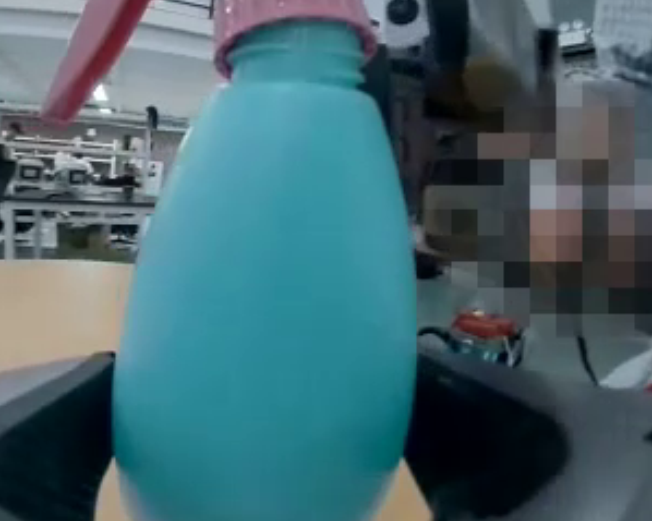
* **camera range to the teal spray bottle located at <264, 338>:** 57 mm
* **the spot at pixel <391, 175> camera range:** 70 mm
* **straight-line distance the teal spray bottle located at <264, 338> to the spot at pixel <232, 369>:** 8 mm
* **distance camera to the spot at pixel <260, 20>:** 53 mm
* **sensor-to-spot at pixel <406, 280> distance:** 71 mm
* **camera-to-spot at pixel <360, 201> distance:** 63 mm
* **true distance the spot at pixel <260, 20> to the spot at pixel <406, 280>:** 61 mm
